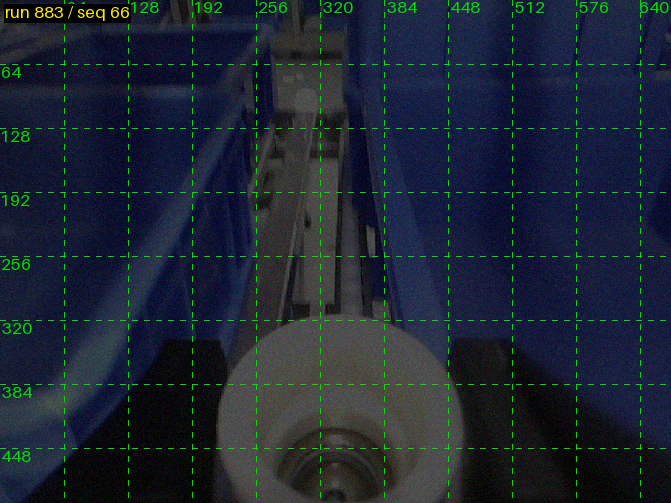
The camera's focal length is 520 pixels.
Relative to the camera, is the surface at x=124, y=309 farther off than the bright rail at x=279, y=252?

Nope.

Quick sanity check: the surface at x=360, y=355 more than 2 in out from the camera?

Yep.

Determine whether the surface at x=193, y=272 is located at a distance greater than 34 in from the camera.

Nope.

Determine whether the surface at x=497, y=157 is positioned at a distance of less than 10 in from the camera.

Nope.

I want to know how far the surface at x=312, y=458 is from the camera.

4.0 in.

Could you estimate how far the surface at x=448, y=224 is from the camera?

23.5 in.

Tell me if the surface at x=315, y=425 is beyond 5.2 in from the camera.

Nope.

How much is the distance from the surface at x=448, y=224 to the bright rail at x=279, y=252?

7.8 in.

